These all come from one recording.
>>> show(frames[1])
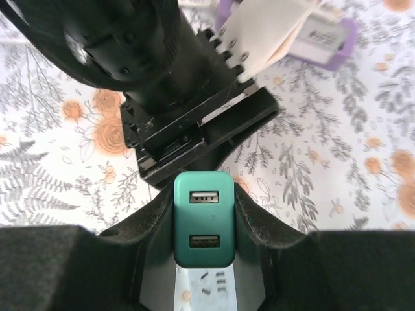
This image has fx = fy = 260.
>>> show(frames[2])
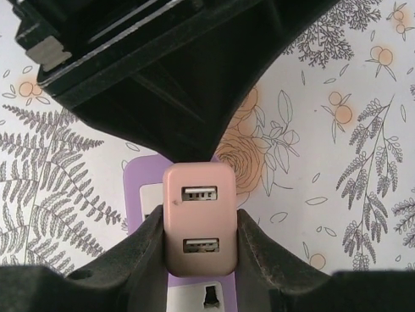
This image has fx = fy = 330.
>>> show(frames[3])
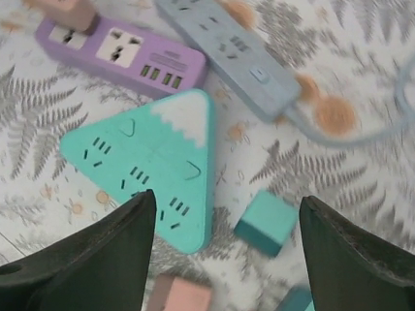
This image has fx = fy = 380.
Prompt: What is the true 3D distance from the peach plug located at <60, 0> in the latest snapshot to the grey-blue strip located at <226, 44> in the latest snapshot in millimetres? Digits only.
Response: 145

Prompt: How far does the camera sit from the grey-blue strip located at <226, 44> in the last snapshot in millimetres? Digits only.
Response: 356

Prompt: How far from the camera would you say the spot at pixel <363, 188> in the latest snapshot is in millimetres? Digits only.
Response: 341

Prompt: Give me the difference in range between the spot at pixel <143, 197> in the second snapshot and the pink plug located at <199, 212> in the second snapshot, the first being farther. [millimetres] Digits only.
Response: 46

